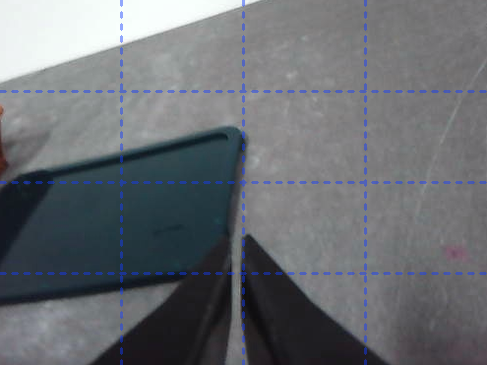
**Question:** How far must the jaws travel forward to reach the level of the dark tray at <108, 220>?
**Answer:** Still 8.4 inches.

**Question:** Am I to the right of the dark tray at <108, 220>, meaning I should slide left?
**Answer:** yes

